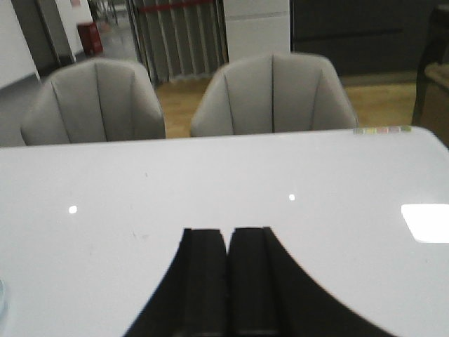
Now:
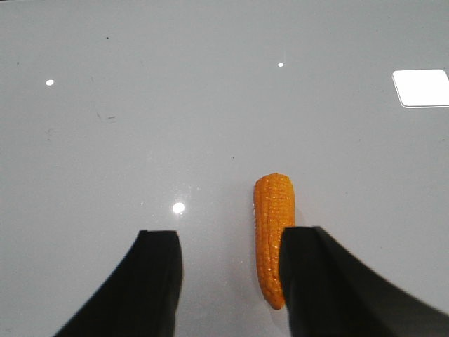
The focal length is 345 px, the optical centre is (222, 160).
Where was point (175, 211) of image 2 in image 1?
hidden
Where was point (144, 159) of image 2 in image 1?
hidden
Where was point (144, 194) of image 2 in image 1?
hidden
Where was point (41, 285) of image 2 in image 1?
out of view
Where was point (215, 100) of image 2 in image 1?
[232, 225]
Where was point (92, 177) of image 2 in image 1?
[126, 290]
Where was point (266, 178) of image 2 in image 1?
hidden
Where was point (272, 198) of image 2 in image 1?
hidden
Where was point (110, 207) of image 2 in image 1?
hidden
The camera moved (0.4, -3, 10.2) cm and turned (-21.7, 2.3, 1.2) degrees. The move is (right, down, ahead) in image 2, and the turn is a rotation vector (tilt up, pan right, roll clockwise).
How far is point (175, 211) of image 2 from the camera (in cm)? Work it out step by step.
In image 1: hidden, so can't triangulate
Depth ~ 40.5 cm
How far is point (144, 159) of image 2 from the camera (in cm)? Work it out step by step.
In image 1: hidden, so can't triangulate
Depth ~ 45.7 cm
